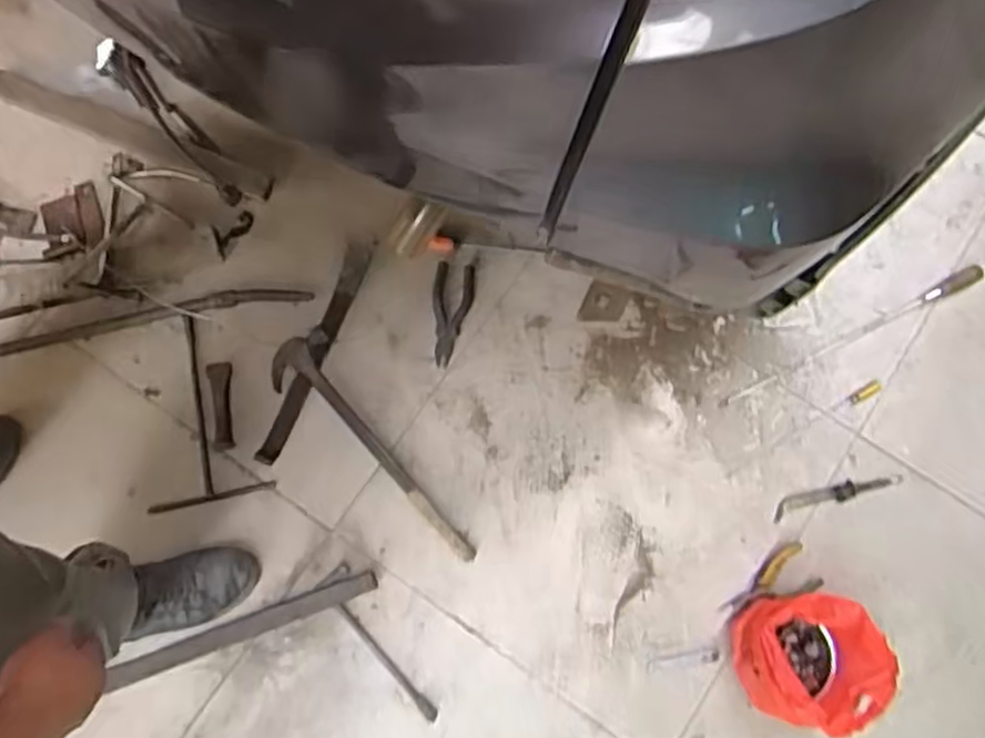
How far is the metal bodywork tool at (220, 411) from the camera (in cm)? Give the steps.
Opposite edges: (218, 362), (221, 451)
Physical span across the view ≈ 14.2 cm
Apparent span = sqrt((221 - 218)^2 + (451 - 362)^2) = 89 px
Focal length ≈ 780 px
Depth = focal length * physical span / apparent span = 780 * 14.2 / 89 = 124.4 cm
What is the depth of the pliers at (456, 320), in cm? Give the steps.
Opposite edges: (448, 261), (440, 368)
Physical span across the view ≈ 17.4 cm
Apparent span = sqrt((448 - 440)^2 + (368 - 261)^2) = 107 px
Depth = focal length * physical span / apparent span = 780 * 17.4 / 107 = 126.8 cm
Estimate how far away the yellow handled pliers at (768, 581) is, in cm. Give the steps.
Opposite edges: (717, 610), (821, 578)
Physical span across the view ≈ 16.4 cm
Apparent span = sqrt((821 - 717)^2 + (610 - 578)^2) = 109 px
Depth = focal length * physical span / apparent span = 780 * 16.4 / 109 = 117.4 cm
